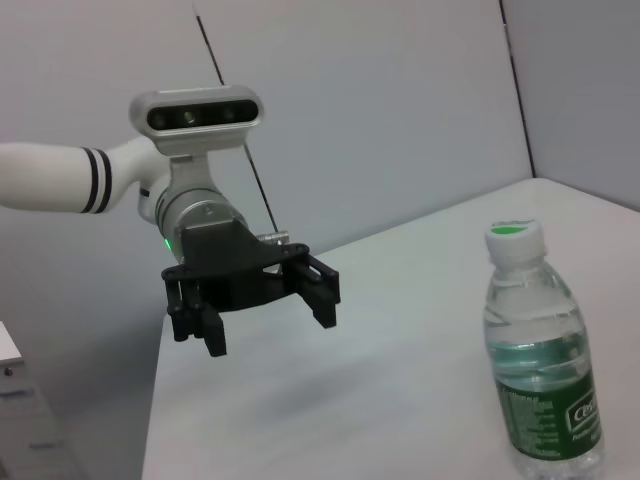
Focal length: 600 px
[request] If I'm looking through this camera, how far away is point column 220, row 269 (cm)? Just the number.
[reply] 41
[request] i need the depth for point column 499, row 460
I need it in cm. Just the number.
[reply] 43
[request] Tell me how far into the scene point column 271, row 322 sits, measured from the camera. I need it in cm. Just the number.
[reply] 73
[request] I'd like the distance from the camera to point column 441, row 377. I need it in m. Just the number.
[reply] 0.54
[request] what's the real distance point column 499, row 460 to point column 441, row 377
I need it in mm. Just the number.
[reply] 115
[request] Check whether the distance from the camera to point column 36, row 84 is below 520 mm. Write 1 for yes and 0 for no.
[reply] 0
